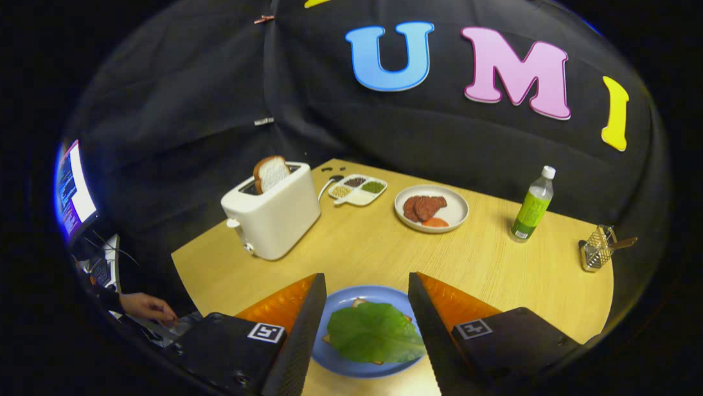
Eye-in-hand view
Ranking the bread slice at pixel (270, 173) and the white tray at pixel (457, 209) by depth, the farther comes out as the white tray.
Ranking the green bottle at pixel (533, 205) and the spot at (464, 297) by depth, the farther comes out as the green bottle at pixel (533, 205).
Ranking the white toaster at pixel (272, 215) and the spot at (409, 170) by depth, the farther comes out as the spot at (409, 170).
